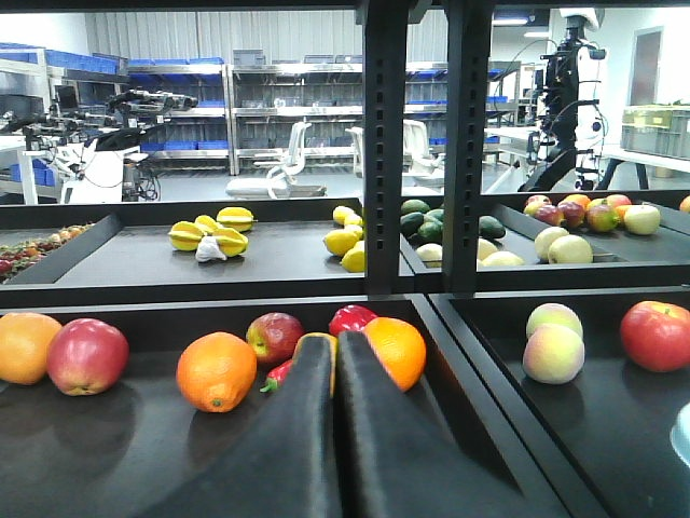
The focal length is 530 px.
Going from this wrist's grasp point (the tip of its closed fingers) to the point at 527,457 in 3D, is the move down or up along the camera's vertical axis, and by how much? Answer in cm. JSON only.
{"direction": "down", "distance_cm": 15.7}

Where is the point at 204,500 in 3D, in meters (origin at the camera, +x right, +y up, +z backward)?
(-0.015, -0.030, -0.061)

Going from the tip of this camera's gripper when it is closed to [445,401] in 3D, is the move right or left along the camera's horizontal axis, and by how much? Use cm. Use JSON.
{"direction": "right", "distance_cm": 12.9}

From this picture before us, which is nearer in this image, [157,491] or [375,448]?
[375,448]

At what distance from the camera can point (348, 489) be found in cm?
9.7

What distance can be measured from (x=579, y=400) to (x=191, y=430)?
1.540 ft

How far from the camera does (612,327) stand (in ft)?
2.753

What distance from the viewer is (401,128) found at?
810 millimetres

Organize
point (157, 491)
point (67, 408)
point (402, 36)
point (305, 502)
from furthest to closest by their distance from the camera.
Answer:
point (402, 36), point (67, 408), point (157, 491), point (305, 502)

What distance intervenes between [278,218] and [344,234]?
406mm

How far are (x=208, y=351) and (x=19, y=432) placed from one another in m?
0.228

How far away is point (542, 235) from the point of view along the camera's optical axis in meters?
1.170

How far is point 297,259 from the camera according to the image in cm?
123.8

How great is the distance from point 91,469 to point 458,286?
1.825ft

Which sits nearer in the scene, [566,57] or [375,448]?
[375,448]

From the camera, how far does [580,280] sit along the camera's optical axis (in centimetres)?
93.6

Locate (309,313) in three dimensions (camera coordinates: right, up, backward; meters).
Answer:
(-0.037, -0.115, -0.808)

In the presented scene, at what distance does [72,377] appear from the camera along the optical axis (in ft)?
2.147

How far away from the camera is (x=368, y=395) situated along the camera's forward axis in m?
0.089

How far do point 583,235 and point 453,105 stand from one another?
809 millimetres

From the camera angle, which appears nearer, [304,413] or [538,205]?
[304,413]

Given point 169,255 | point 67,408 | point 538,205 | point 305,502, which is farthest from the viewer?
point 538,205

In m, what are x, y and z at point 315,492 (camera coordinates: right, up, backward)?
(-0.002, -0.030, -0.064)

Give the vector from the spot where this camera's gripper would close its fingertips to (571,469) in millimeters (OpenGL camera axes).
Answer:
(195, -161, -323)

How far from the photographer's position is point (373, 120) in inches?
30.38

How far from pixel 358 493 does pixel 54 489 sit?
0.563 meters

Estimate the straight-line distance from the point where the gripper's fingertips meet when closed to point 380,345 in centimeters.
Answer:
54.5
